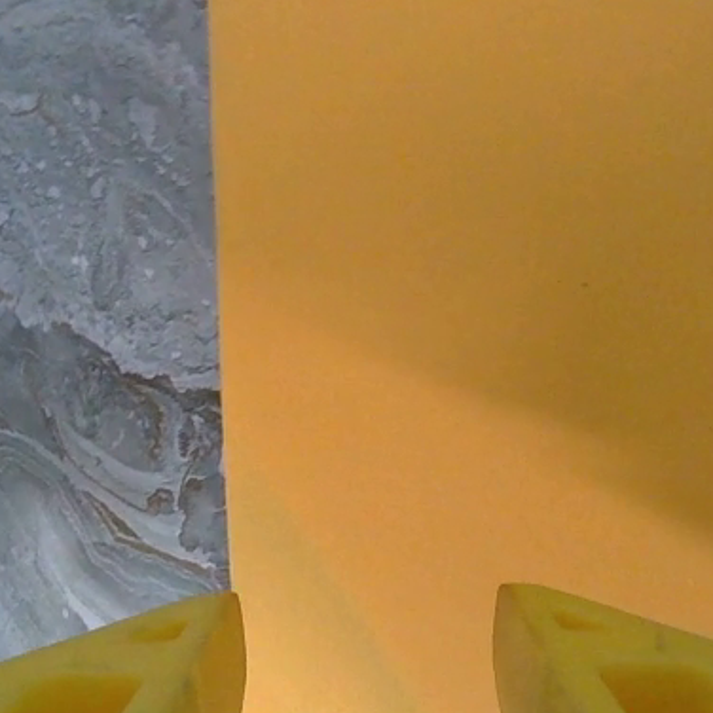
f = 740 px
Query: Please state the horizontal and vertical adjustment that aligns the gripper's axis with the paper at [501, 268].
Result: 2.2 cm right, 3.1 cm up
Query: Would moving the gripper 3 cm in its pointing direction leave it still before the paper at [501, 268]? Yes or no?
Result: yes
